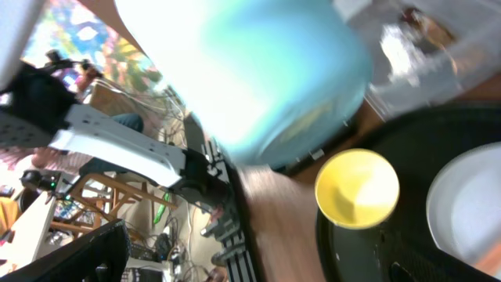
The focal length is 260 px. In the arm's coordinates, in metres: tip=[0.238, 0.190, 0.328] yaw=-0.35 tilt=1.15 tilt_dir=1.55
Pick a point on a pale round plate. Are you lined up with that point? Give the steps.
Pale round plate: pixel (463, 202)
Where the gripper would land, going straight down: below the image
Error right in the image ≈ 0.098 m
Error up in the image ≈ 0.098 m
Image right, in the arm's axes = (cos(yaw), sin(yaw)) = (cos(-0.35), sin(-0.35)) = (0.939, -0.343)
Image up, in the arm's axes = (-sin(yaw), cos(yaw)) = (0.343, 0.939)
Move = error right × image right + error up × image up = 0.098 × (0.939, -0.343) + 0.098 × (0.343, 0.939) = (0.126, 0.058) m
New position = tip + move = (0.238, 0.190) + (0.126, 0.058) = (0.364, 0.248) m
Length of the move = √(0.126² + 0.058²) = 0.139 m
Lined up (within 0.02 m)? 0.139 ≥ 0.02, so no
